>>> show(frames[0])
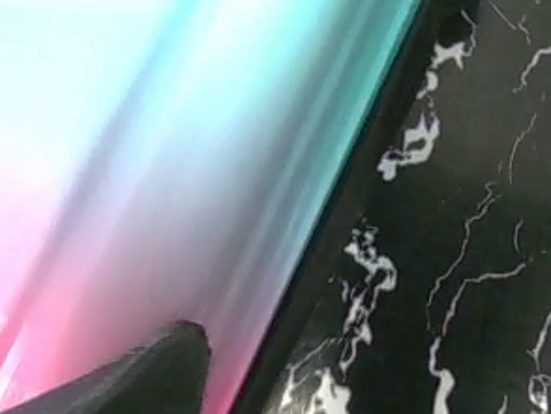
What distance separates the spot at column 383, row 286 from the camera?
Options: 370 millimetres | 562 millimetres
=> 370 millimetres
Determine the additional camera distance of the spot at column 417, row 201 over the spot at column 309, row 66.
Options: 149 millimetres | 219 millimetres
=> 219 millimetres
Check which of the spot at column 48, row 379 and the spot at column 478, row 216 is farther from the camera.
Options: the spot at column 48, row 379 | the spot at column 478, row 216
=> the spot at column 478, row 216
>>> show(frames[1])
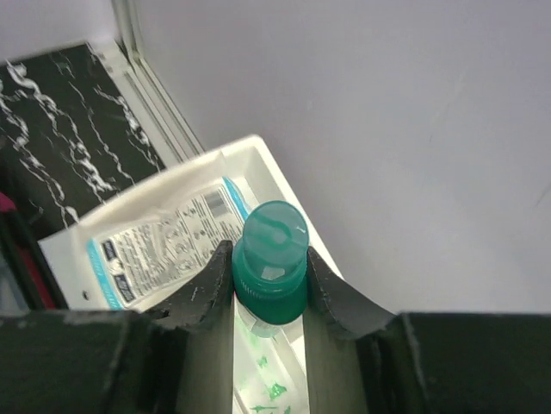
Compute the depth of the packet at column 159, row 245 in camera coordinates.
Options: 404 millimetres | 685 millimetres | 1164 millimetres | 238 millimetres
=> 238 millimetres
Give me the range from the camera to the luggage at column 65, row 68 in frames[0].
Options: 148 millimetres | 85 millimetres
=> 148 millimetres
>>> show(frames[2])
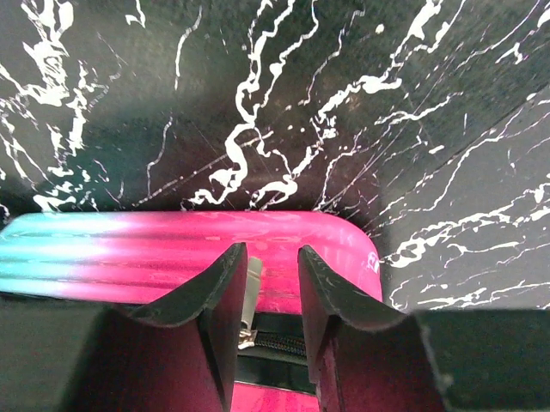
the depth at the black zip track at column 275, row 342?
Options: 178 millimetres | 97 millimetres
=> 178 millimetres
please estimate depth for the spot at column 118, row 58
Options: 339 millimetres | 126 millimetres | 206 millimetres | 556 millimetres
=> 206 millimetres
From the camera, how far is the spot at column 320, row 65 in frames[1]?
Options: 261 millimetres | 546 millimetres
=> 261 millimetres
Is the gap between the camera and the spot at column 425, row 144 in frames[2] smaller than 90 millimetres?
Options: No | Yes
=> No
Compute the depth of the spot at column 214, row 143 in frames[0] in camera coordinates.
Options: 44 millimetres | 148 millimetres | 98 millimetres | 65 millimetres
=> 148 millimetres
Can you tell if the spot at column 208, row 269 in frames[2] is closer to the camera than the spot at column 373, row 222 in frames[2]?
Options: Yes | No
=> Yes
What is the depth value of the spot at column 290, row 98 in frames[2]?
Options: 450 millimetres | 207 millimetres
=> 207 millimetres
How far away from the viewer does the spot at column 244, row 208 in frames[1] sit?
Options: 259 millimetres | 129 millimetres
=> 259 millimetres
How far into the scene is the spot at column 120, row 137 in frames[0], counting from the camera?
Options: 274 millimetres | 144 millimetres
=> 144 millimetres
